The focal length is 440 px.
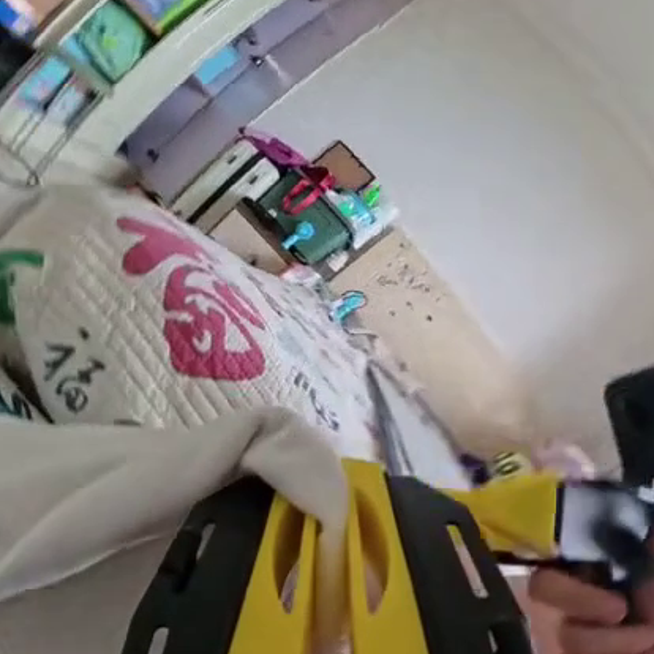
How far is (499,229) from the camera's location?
327.0 centimetres

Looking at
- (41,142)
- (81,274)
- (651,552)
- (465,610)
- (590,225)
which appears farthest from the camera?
(590,225)

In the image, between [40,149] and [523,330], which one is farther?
[523,330]

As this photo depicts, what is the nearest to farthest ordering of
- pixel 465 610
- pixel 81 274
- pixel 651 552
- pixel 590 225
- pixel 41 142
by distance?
pixel 465 610, pixel 651 552, pixel 81 274, pixel 41 142, pixel 590 225

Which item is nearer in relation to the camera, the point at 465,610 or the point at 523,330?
the point at 465,610

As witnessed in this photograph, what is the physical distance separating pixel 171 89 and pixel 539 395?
3626 millimetres

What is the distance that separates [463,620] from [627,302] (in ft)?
12.822

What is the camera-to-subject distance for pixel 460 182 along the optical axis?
3289 millimetres

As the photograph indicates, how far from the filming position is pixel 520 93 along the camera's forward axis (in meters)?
3.220

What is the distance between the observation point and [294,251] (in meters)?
3.086

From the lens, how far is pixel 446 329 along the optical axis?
3.366 m

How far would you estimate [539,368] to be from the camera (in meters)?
3.293

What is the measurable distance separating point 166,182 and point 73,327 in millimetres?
3503

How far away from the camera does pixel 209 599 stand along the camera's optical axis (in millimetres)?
69

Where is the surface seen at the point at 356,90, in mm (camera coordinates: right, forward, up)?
(215, 3346, 1876)

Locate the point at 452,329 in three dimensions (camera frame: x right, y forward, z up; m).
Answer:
(0.958, 3.366, 0.006)

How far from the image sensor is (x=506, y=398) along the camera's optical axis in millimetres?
3329

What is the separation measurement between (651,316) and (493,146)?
184.2 cm

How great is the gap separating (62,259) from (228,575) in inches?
17.99

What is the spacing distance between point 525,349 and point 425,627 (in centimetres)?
357.5

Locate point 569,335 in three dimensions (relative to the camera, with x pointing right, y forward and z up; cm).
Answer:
(190.6, 324.9, 1.8)

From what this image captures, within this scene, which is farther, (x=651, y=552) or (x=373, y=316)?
(x=373, y=316)

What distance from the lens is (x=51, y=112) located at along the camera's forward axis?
2.434 m
